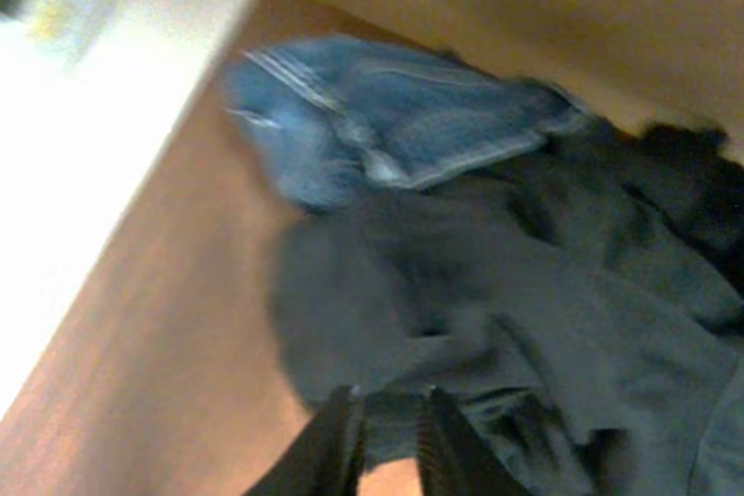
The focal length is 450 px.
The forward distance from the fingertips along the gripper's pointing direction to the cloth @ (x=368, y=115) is 22.0 centimeters.
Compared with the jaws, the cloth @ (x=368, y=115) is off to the left.
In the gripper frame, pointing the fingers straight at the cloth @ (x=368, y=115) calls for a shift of 1.3 centimeters left and 2.9 centimeters up.
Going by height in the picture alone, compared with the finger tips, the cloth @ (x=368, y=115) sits higher.
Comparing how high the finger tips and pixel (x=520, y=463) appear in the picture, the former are higher.
